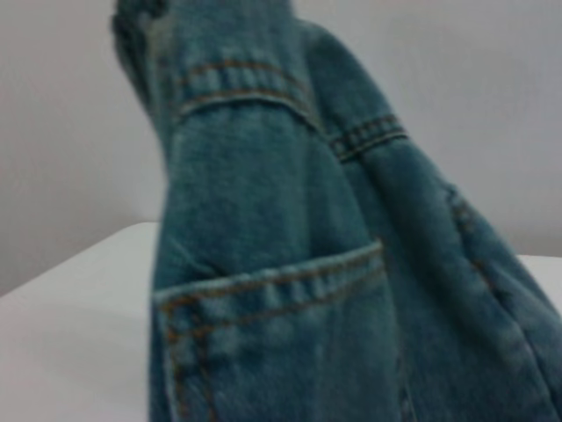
Okay, the spot at (103, 229) versus the spot at (25, 71): which one's closer to the camera?
Answer:
Comparing how far the spot at (103, 229) and the spot at (25, 71) are from the camera, the nearer is the spot at (25, 71).
How far does the spot at (114, 183) lie from the point of view of this shot? Measure in centimeters.
Answer:
The camera's distance to the spot at (114, 183) comes out to 60.6 centimetres.
Are the camera and the spot at (123, 264) more than 100 centimetres apart?
Answer:
no
